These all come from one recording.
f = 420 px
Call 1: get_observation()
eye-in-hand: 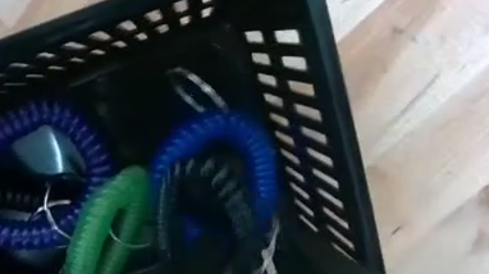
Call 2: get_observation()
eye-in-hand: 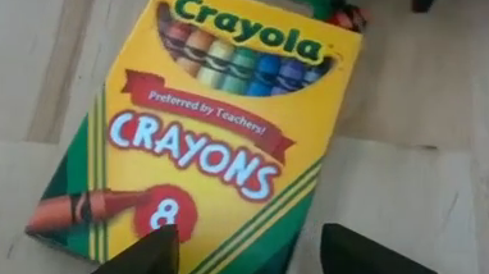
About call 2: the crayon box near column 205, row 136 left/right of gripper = Left
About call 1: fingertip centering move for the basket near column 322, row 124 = 1.7 centimetres to the right, 2.9 centimetres up
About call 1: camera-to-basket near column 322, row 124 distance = 10.5 centimetres
